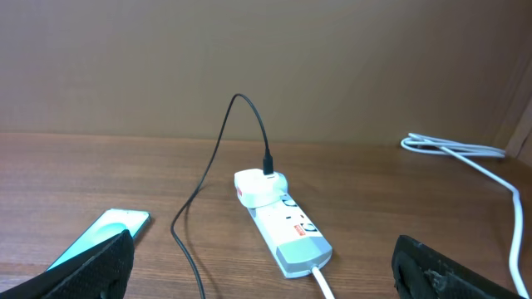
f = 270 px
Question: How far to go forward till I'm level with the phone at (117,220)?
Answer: 0.219 m

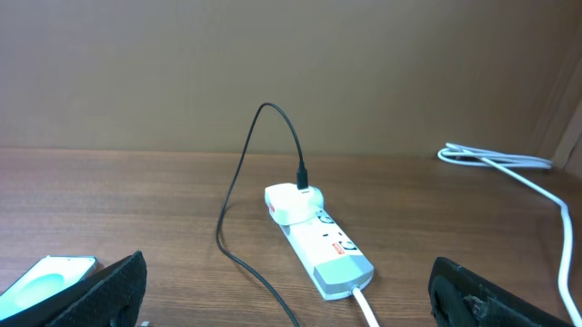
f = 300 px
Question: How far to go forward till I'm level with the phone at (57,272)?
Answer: 0.165 m

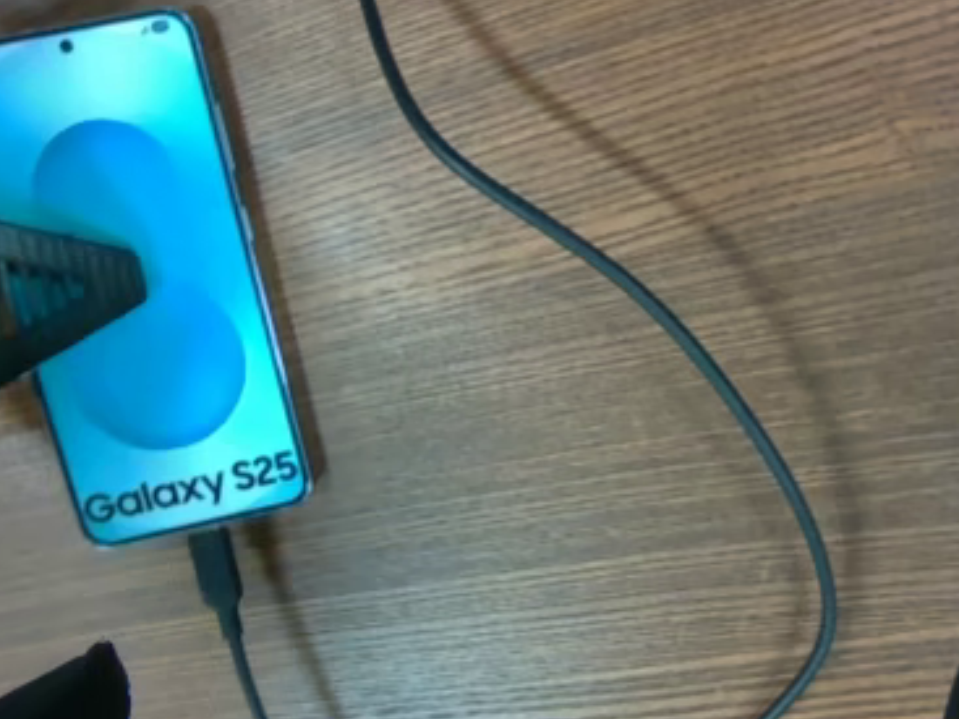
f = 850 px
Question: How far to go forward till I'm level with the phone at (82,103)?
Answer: 0.184 m

